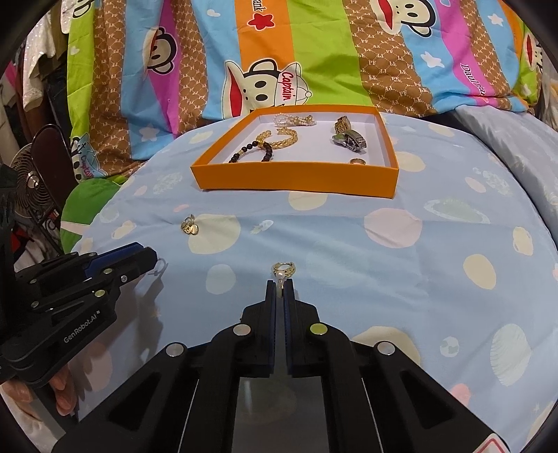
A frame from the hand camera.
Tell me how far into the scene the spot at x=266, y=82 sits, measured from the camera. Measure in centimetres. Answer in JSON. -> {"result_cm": 41}
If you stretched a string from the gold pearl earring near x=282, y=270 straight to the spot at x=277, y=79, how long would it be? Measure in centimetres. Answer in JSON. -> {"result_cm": 48}
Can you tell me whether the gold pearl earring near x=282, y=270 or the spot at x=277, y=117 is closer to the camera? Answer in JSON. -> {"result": "gold pearl earring near x=282, y=270"}
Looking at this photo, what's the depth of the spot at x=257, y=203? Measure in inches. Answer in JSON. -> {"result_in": 8}
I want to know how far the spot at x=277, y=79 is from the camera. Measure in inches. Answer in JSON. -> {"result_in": 16}
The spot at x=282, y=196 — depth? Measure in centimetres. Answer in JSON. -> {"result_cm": 20}
